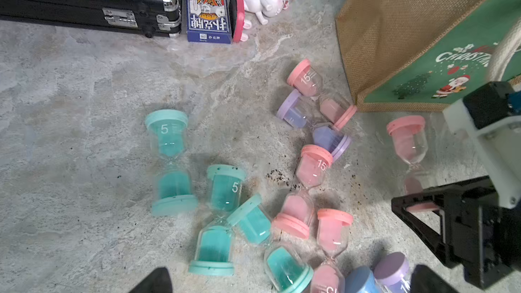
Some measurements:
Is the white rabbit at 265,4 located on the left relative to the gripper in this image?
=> yep
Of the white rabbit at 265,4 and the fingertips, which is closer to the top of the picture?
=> the white rabbit at 265,4
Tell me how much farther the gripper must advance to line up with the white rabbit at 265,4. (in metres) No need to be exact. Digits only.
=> 0.34
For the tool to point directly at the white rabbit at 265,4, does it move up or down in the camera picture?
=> up
